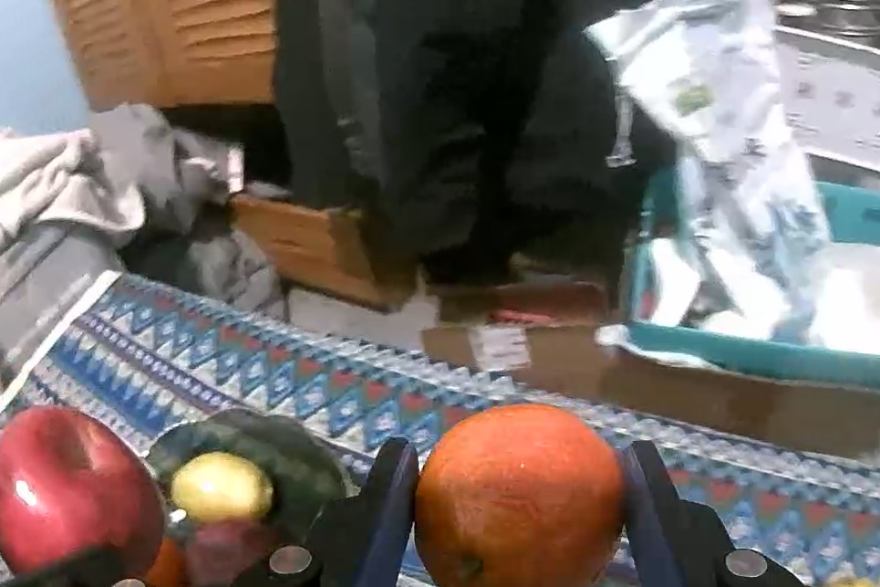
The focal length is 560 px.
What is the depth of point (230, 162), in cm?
95.7
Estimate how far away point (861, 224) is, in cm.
61.6
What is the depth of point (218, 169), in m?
0.92
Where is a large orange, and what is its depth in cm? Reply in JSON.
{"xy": [519, 497], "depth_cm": 9.6}
